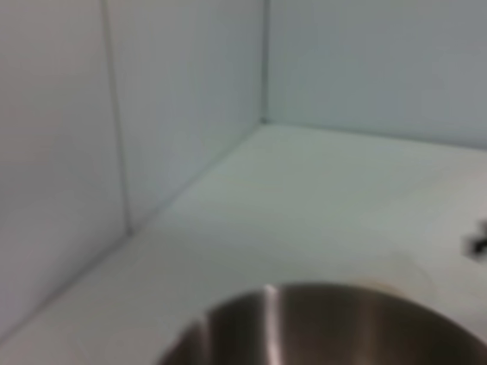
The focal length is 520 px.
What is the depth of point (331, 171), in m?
0.735
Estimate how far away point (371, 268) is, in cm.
54.0
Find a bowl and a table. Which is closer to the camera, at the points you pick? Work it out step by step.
Bowl: pixel (332, 330), depth: about 39.9 cm
Table: pixel (322, 201), depth: about 66.6 cm
Depths: 39.9 < 66.6
Closer: bowl
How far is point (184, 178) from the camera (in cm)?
72.5
